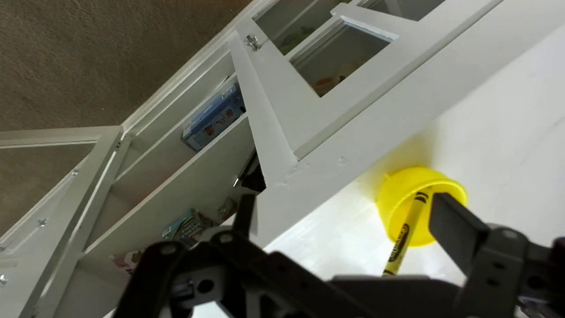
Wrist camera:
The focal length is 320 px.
the white counter at (318, 247) distance from lens (meters): 0.262
camera-to-spot at (49, 129) distance (meters): 1.169
depth reading for the yellow crayon at (404, 240) (meters): 0.216
the small yellow bowl at (401, 187) z-depth (meters): 0.212
nearest to cam (the spot at (145, 139)|the spot at (96, 271)): spot at (96, 271)
farther from camera (the spot at (367, 162) vs the spot at (35, 120)): spot at (35, 120)
camera range to the spot at (323, 272) (meters): 0.282
the spot at (51, 184) depth (from camera) (meters): 1.263
